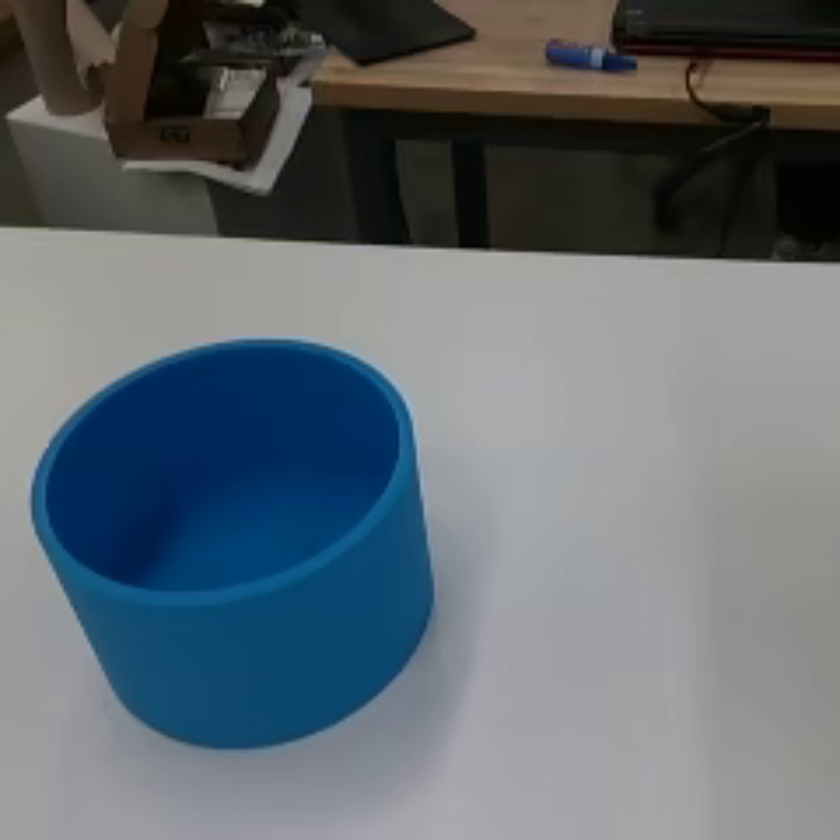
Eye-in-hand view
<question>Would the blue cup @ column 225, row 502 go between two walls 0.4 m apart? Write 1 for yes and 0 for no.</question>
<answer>1</answer>
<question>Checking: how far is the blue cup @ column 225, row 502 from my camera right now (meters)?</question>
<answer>Roughly 0.570 m.</answer>
